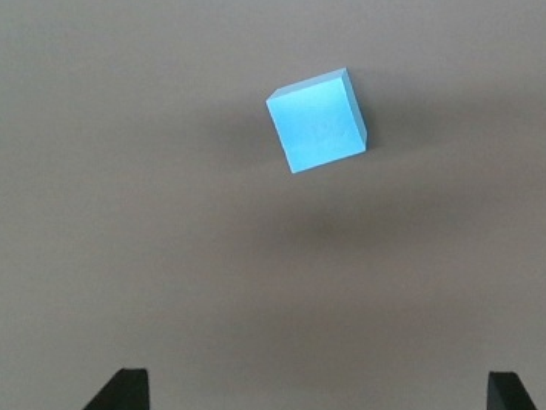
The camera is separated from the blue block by 43cm.
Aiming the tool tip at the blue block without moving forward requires 2cm to the left and 8cm up.
